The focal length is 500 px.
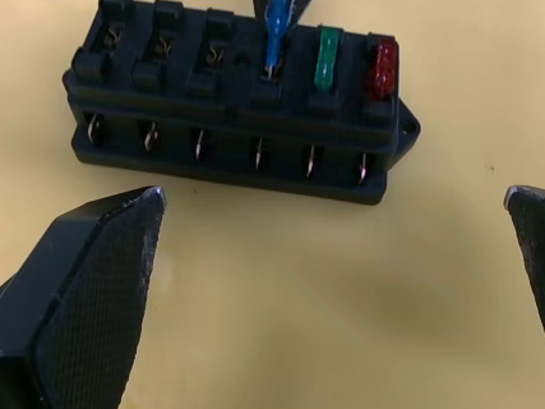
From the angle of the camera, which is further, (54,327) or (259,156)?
(259,156)

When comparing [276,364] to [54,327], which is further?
[276,364]

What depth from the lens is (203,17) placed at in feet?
0.46

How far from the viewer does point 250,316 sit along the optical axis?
13.0 centimetres

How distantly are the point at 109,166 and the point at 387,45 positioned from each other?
8.7 cm

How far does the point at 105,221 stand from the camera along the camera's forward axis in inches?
2.95

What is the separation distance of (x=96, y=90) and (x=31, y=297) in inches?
3.21

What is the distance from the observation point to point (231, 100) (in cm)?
13.0

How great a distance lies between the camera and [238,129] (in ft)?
0.43

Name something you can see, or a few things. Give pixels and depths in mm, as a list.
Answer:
- black fuse box (239, 120): 132 mm
- blue fuse (275, 30): 123 mm

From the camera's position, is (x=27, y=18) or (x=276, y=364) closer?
(x=276, y=364)

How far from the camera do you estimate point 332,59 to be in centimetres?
12.8

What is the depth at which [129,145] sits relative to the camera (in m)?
0.14

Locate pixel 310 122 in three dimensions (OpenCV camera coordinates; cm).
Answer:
(1.0, -2.1, 12.8)

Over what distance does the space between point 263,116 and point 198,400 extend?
70mm

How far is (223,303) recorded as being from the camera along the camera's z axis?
0.432ft

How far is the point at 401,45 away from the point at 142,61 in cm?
9.2

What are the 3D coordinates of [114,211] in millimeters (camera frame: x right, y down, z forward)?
(-25, 1, 79)
